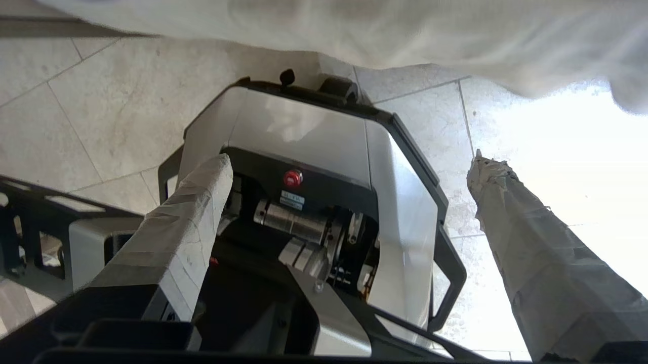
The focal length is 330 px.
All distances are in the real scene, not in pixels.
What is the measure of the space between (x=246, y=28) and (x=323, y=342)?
27.1cm

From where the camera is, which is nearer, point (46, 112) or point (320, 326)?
point (320, 326)

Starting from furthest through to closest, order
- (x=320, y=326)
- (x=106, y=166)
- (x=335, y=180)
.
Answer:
(x=106, y=166) > (x=335, y=180) > (x=320, y=326)

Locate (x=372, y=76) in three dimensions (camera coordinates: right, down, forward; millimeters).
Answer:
(88, -211, 648)

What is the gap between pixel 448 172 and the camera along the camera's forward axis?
0.667 meters

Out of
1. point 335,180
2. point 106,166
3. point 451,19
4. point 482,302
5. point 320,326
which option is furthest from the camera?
point 106,166

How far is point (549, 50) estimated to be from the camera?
0.532 ft

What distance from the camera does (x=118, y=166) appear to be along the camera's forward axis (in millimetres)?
1004

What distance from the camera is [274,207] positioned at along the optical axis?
610mm

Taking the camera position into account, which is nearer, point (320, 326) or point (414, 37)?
point (414, 37)

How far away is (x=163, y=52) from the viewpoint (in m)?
0.791

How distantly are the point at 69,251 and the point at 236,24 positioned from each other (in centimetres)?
36.2

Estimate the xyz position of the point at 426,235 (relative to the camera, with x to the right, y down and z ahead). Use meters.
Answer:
(0.145, 0.078, 0.484)

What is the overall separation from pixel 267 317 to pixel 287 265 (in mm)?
70

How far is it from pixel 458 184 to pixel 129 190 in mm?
967

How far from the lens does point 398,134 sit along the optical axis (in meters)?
0.447

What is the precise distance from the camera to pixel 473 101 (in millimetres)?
602

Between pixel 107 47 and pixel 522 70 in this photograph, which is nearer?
pixel 522 70

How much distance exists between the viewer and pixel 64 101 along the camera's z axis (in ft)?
3.229

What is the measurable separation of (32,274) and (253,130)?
355 mm

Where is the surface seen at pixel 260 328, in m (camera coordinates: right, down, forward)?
(-0.062, 0.134, 0.299)

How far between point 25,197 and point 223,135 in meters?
0.259

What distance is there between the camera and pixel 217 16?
0.212 metres
